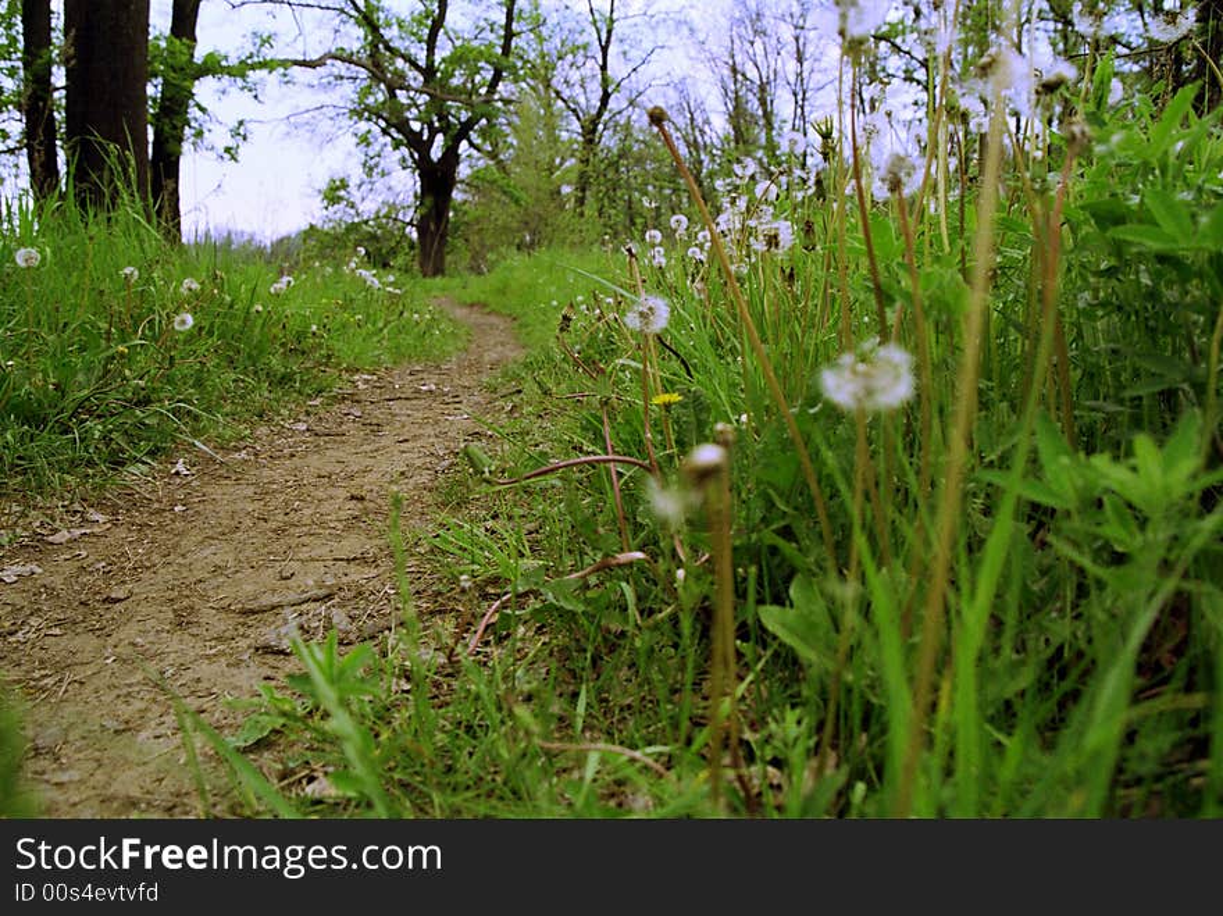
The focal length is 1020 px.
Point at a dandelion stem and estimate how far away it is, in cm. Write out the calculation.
Position in the image: (955, 459)
Opposite edges: (905, 815), (999, 86)
Span in pixels = √((999 - 905)² + (815 - 86)²) = 735 px
Actual span ≈ 28.9 cm
Distance from the camera = focal length · actual span / span in pixels = 1020 · 28.9 / 735 = 40.1 cm
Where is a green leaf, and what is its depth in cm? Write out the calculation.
Position in the image: (1030, 489)
Opposite edges: (977, 471), (1073, 505)
Span in pixels = √((1073 - 977)² + (505 - 471)²) = 102 px
Actual span ≈ 4.9 cm
Distance from the camera = focal length · actual span / span in pixels = 1020 · 4.9 / 102 = 49.0 cm
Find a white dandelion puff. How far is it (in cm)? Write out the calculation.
Position in the image: (870, 380)
Opposite edges: (822, 387), (912, 371)
Span in pixels = √((912 - 822)² + (387 - 371)²) = 91 px
Actual span ≈ 4.0 cm
Distance from the camera = focal length · actual span / span in pixels = 1020 · 4.0 / 91 = 44.8 cm
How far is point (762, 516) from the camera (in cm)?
67.4
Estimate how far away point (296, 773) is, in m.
0.61
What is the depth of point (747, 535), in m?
0.65
